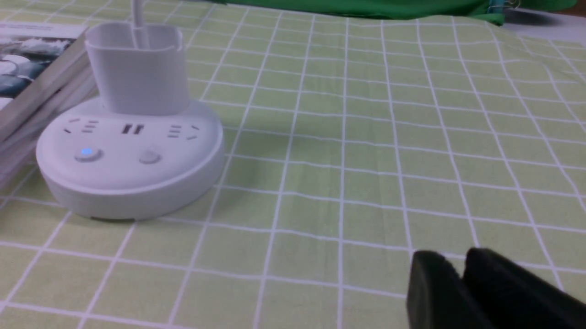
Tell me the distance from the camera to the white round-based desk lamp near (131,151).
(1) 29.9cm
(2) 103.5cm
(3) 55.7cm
(1) 29.9cm
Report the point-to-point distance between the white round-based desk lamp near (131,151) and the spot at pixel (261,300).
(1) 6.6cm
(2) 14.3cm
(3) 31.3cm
(2) 14.3cm
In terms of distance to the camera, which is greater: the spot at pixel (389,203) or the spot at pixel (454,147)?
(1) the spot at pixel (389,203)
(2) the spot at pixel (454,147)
(2) the spot at pixel (454,147)
